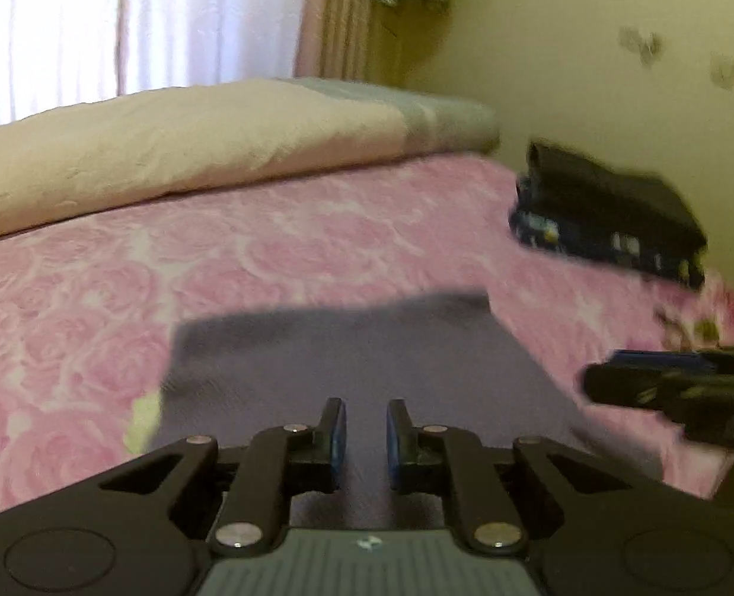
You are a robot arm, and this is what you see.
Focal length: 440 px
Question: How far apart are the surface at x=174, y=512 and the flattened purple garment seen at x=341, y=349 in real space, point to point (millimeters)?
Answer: roughly 201 millimetres

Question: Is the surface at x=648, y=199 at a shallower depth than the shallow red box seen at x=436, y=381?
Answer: can't see any shallow red box

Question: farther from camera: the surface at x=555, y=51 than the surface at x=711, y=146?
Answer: yep

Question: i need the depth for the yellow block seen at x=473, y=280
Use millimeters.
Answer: no yellow block in this image

